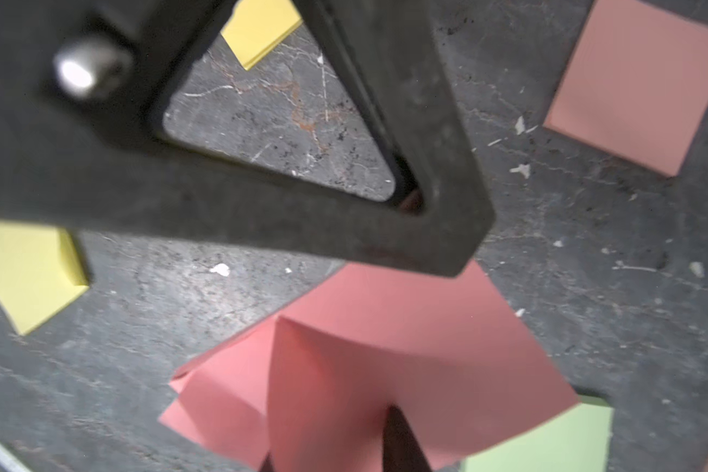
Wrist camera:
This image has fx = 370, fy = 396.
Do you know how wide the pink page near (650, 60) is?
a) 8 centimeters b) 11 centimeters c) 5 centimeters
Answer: a) 8 centimeters
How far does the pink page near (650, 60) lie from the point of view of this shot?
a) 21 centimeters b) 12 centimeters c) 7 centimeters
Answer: a) 21 centimeters
